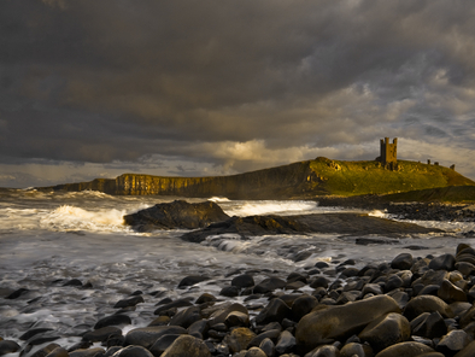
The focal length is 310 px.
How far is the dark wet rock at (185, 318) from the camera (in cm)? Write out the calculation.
Opposite edges: (171, 325), (199, 307)
True size ≈ 37.7 cm
Size in pixels = √((199 - 171)² + (325 - 307)²) = 33 px
Distance = focal length × true size / size in pixels = 310 × 37.7 / 33 = 354.2 cm
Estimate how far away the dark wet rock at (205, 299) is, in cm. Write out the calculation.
Opposite edges: (195, 301), (216, 300)
True size ≈ 30.8 cm
Size in pixels = √((216 - 195)² + (301 - 300)²) = 21 px
Distance = focal length × true size / size in pixels = 310 × 30.8 / 21 = 454.7 cm
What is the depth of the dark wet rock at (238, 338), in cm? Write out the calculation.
Opposite edges: (249, 328), (229, 350)
True size ≈ 28.0 cm
Size in pixels = √((249 - 229)² + (350 - 328)²) = 30 px
Distance = focal length × true size / size in pixels = 310 × 28.0 / 30 = 289.3 cm
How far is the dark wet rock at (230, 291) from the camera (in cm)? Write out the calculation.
Opposite edges: (220, 290), (239, 292)
True size ≈ 28.9 cm
Size in pixels = √((239 - 220)² + (292 - 290)²) = 19 px
Distance = focal length × true size / size in pixels = 310 × 28.9 / 19 = 471.5 cm
